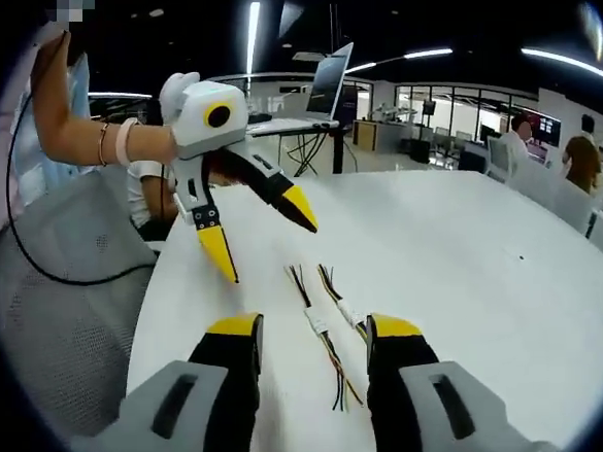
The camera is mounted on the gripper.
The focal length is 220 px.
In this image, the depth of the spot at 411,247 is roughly 12 in.
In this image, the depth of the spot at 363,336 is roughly 7 in.
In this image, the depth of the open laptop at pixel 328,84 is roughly 22 in.
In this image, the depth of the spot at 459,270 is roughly 10 in.
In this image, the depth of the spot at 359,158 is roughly 153 in.
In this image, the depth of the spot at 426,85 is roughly 164 in.
